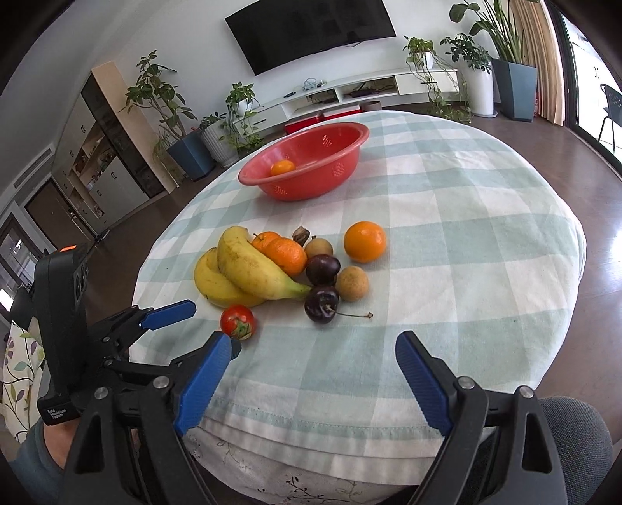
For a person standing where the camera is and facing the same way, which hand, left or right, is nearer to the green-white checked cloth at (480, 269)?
right
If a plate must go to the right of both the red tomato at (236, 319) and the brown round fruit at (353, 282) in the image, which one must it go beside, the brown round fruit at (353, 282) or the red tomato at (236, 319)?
the brown round fruit
